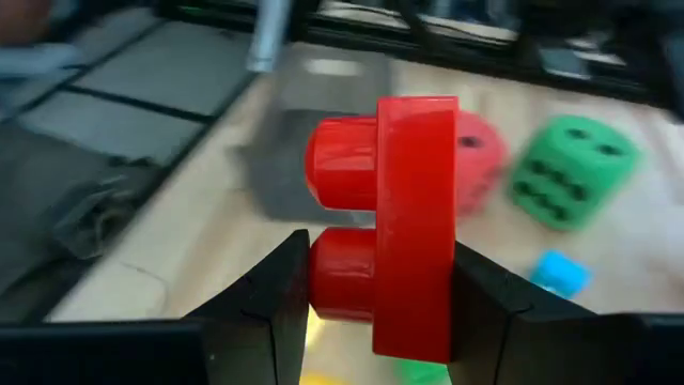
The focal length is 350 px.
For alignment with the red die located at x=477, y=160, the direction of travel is right.
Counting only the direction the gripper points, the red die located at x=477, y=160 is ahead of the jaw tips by 7.0 inches.
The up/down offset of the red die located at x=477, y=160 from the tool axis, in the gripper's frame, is 0.9 inches down.
